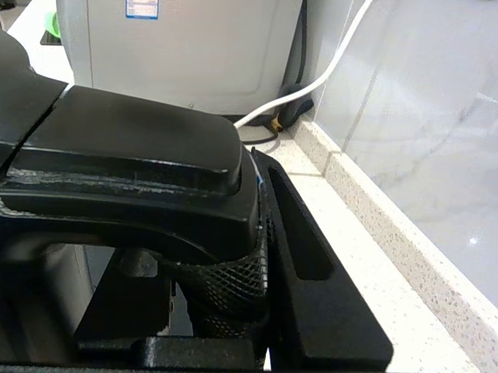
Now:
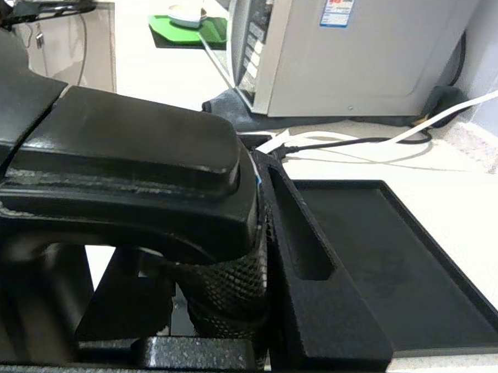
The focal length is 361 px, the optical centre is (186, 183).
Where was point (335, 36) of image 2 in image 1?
[148, 28]
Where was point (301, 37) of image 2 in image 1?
[109, 30]
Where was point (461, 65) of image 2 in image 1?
[303, 62]
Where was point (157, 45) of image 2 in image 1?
[41, 42]
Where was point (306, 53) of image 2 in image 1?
[120, 47]
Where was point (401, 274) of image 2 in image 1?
hidden
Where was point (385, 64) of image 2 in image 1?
[217, 59]
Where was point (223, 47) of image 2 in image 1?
hidden
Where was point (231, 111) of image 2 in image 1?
hidden
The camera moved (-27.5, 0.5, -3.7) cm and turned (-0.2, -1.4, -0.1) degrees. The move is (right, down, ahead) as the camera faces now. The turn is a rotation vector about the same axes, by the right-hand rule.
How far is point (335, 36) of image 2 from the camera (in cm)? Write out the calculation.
Match in image 1: (148, 28)
Lens distortion: small
Without the rotation = (148, 28) rotated by (0.2, 1.4, 0.1) degrees = (157, 27)
Shift in x = 157 - 335 = -178 px
Pixels from centre = 157 - 186 = -29 px
Depth = (focal length · move right - pixels from centre · move ahead) / shift = (361 · (-27.5) - (-29) · (-3.7)) / (-178) = (-9927.5 - 107.3) / (-178) = -10034.8 / (-178) = 56.4 cm
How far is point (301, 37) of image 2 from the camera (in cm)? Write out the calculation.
Match in image 1: (109, 30)
Lens distortion: small
Without the rotation = (109, 30) rotated by (0.2, 1.4, 0.1) degrees = (118, 29)
Shift in x = 118 - 301 = -183 px
Pixels from centre = 118 - 186 = -68 px
Depth = (focal length · move right - pixels from centre · move ahead) / shift = (361 · (-27.5) - (-68) · (-3.7)) / (-183) = (-9927.5 - 251.6) / (-183) = -10179.1 / (-183) = 55.6 cm
